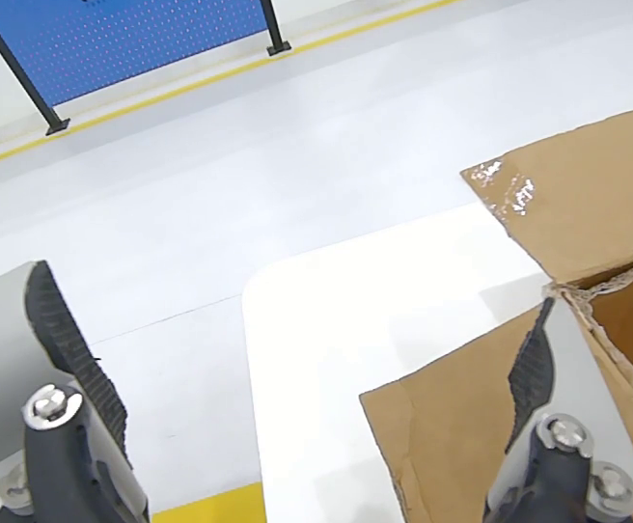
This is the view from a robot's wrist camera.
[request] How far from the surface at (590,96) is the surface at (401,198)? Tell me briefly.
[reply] Roughly 2.9 feet.
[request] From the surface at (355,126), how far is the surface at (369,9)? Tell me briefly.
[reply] 3.8 feet
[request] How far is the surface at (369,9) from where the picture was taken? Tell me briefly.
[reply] 8.9 feet or so.
